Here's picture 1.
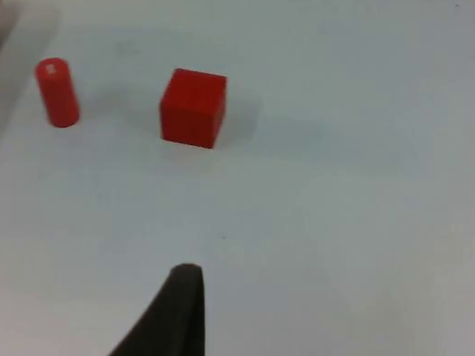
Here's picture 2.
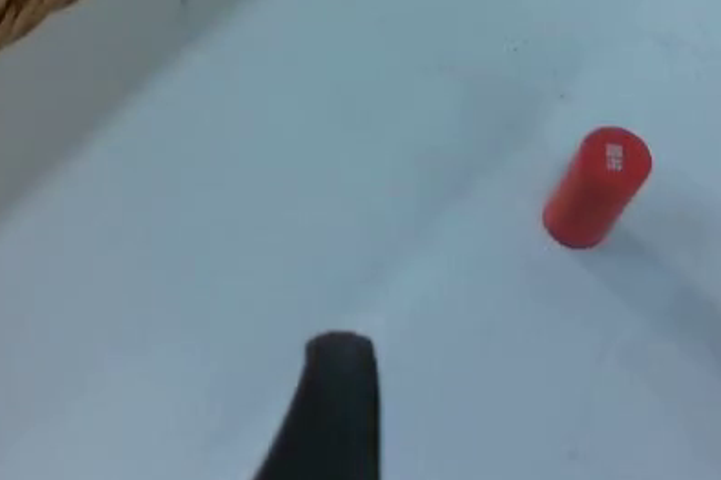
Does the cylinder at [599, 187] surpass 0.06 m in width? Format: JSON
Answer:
{"value": false}
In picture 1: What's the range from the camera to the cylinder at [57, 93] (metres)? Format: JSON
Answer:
{"value_m": 0.487}
